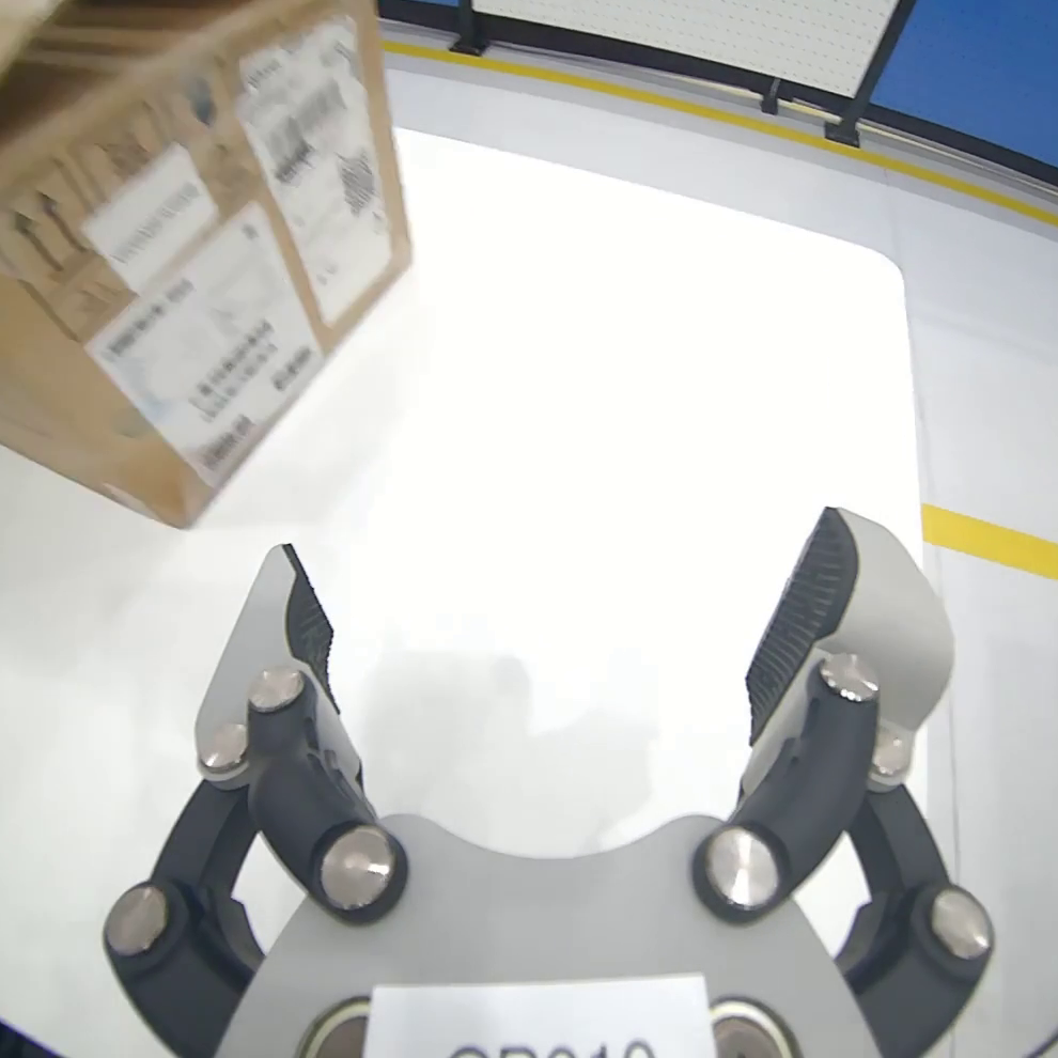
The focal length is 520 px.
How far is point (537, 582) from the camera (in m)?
0.255
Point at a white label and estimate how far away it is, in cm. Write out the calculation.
Position in the image: (212, 354)
Endpoints: (146, 417), (294, 289)
Size in the image = sqrt((294 - 146)^2 + (417 - 289)^2) = 196 px
Physical size ≈ 9.1 cm
Depth = focal length * physical size / size in the image = 520 * 9.1 / 196 = 24.1 cm
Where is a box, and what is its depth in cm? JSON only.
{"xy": [155, 209], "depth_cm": 17.7}
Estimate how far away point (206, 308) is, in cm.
21.5
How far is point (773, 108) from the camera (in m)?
1.880
